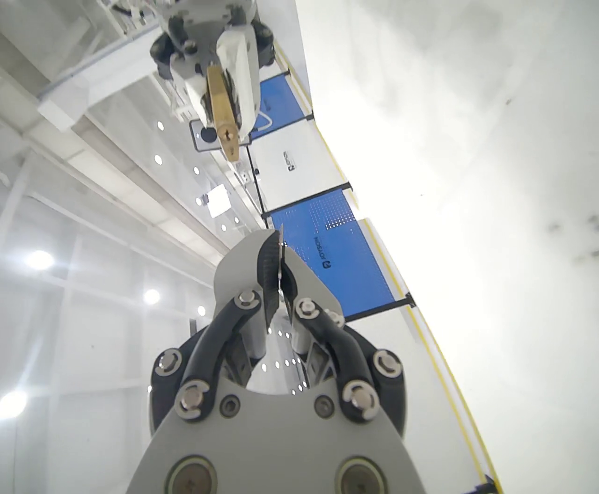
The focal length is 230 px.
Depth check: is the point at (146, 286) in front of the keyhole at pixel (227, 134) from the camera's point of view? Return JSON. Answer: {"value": false}
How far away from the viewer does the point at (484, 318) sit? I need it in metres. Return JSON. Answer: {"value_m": 0.23}
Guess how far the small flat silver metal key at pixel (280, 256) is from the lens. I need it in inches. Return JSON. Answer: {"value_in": 5}
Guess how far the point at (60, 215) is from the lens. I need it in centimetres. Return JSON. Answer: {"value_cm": 308}
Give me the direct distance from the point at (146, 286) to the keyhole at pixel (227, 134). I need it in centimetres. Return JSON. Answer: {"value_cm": 456}
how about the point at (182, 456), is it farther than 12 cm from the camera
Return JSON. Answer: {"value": false}
